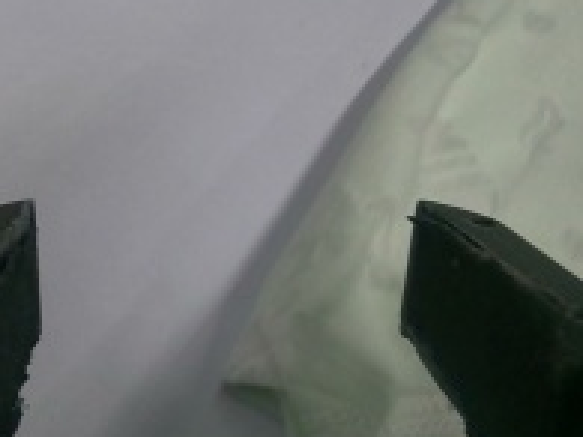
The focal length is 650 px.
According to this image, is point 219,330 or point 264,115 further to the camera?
point 264,115

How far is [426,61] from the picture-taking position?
180 millimetres

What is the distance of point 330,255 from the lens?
0.473 feet

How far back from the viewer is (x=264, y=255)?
0.14 metres

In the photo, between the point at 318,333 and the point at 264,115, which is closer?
the point at 318,333

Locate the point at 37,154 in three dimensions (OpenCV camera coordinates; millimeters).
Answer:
(-58, -15, 141)

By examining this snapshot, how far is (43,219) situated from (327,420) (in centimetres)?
7.1

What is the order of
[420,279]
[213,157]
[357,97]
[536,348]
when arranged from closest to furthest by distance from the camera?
1. [536,348]
2. [420,279]
3. [213,157]
4. [357,97]

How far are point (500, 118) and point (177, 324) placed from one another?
0.328ft

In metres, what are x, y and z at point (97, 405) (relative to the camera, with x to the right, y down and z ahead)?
(-0.037, 0.036, 0.121)

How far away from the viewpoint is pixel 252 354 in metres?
0.13

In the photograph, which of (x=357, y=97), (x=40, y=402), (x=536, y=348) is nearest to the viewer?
(x=536, y=348)

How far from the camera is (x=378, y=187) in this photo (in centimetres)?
15.3

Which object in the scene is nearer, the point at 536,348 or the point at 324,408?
the point at 536,348

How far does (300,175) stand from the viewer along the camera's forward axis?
0.519 feet

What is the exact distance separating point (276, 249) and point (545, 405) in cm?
7.9

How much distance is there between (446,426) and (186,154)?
0.08m

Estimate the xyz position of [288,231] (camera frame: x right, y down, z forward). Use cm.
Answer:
(-0.1, 0.3, 14.9)

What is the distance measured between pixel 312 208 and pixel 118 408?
0.06m

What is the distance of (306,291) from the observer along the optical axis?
0.14m

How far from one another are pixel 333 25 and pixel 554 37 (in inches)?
2.52

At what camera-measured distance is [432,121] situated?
169 mm

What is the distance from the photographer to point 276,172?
15.6 centimetres
